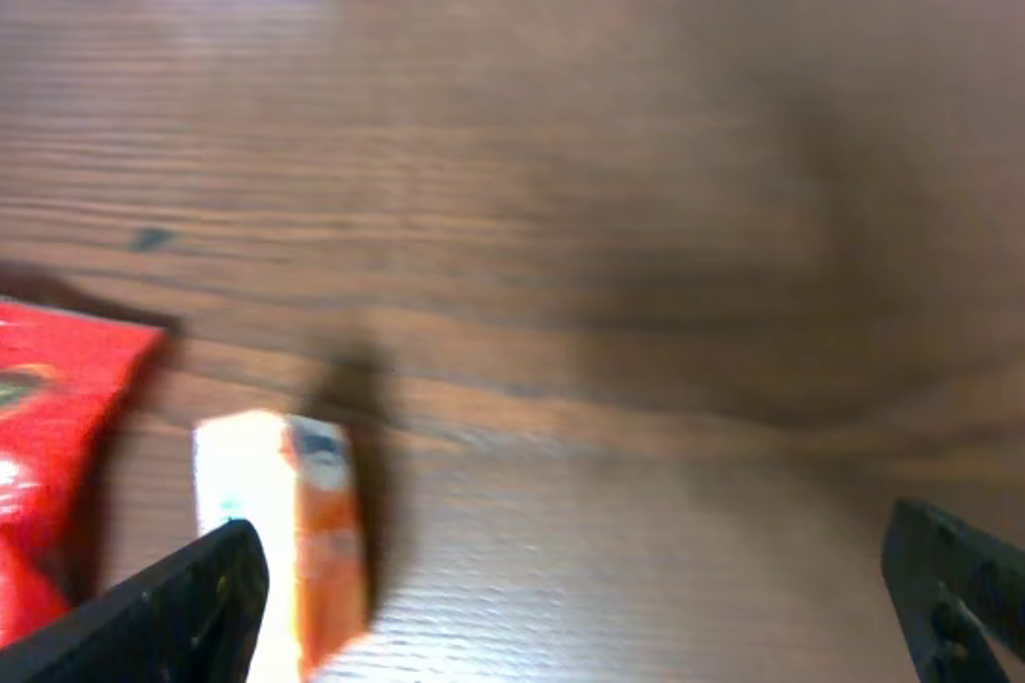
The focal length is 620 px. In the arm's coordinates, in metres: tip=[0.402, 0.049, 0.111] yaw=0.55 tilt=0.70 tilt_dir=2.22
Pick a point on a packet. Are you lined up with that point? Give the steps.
Packet: at (272, 458)
Spot straight below the gripper: (587, 534)
Offset right in the picture: about -0.087 m
Offset up in the picture: about 0.021 m
Picture right, in the arm's axes = (cos(yaw), sin(yaw)) = (cos(0.55), sin(0.55)) = (0.853, 0.523)
Picture up, in the arm's axes = (-sin(yaw), cos(yaw)) = (-0.523, 0.853)
Move = offset right * picture right + offset up * picture up = -0.087 * (0.853, 0.523) + 0.021 * (-0.523, 0.853) = (-0.085, -0.028) m
Goal = tip + move = (0.402, 0.049) + (-0.085, -0.028) = (0.317, 0.021) m
Distance to move = sqrt((-0.085)^2 + (-0.028)^2) = 0.089 m
Lined up (within 0.02 m)? 0.089 >= 0.02, so no
